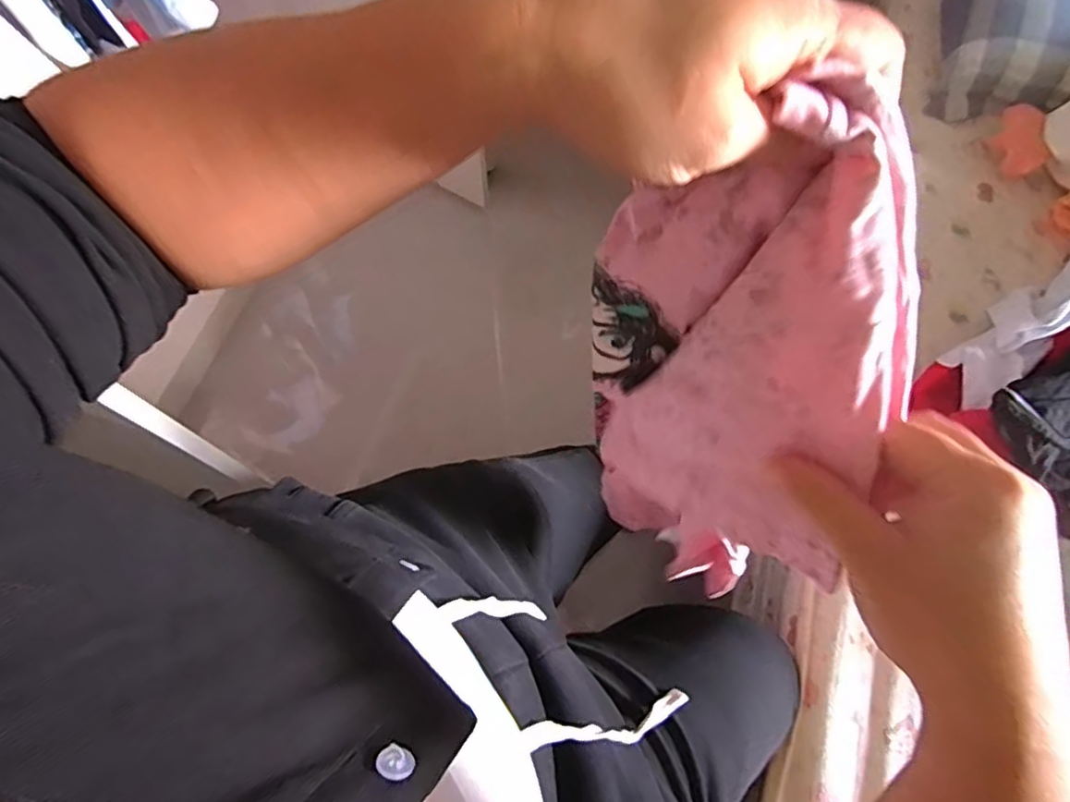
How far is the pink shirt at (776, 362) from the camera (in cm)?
26.4
